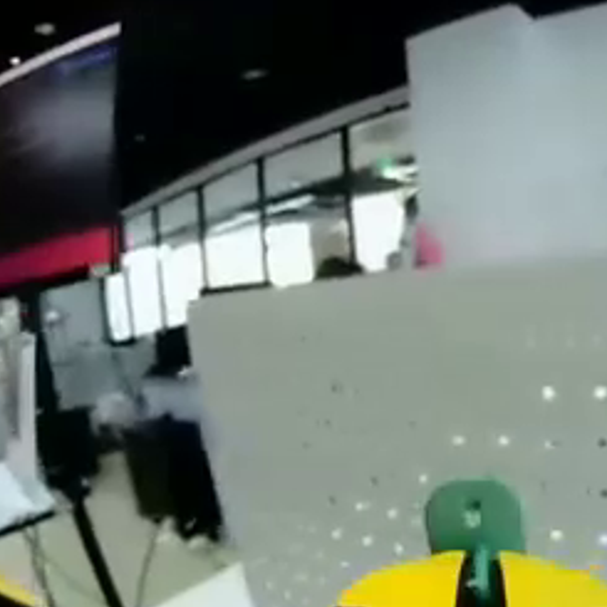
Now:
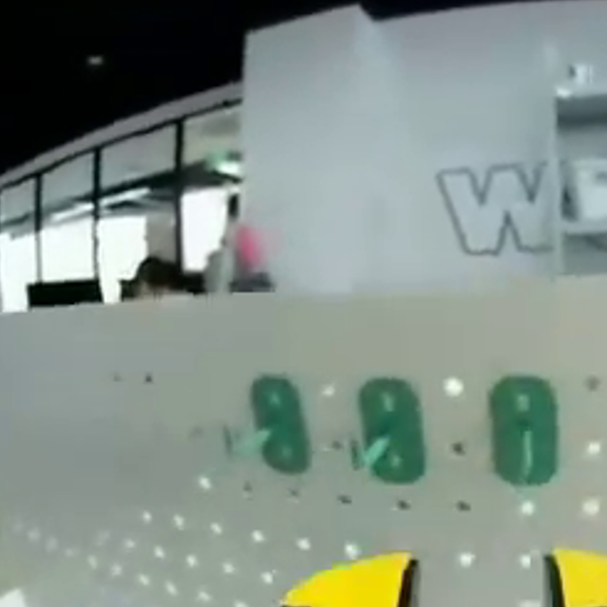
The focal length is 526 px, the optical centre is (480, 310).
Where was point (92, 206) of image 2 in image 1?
[258, 215]
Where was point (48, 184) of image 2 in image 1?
[210, 195]
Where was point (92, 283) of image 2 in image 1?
[262, 285]
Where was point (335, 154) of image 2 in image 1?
[510, 152]
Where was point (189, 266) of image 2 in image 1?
[364, 267]
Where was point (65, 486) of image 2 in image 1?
[349, 461]
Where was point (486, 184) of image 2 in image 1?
out of view
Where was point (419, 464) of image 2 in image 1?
out of view
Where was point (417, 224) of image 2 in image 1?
[596, 218]
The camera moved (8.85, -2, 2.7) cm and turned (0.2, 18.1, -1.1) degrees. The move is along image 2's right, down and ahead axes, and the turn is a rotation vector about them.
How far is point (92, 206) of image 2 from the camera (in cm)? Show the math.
Same point in image 1: (258, 215)
Lens distortion: too large to triangulate
Estimated depth ≈ 358.8 cm
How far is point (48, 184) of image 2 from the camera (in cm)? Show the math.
Same point in image 1: (210, 195)
Lens distortion: too large to triangulate
Estimated depth ≈ 362.9 cm
